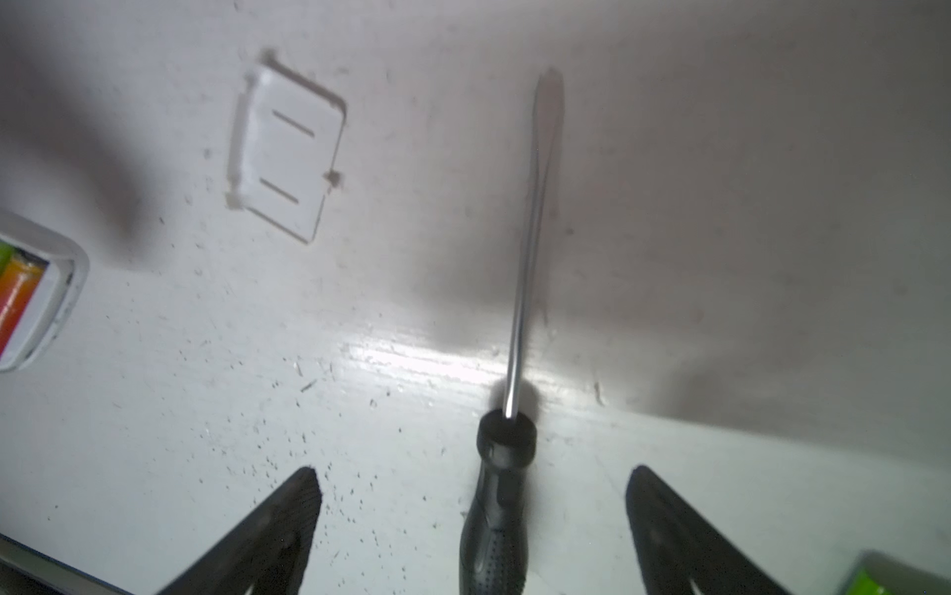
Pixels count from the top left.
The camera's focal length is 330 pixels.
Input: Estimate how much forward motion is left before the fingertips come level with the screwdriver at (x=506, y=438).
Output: 1.8 centimetres.
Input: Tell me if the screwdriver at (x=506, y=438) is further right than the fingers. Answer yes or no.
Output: Yes.
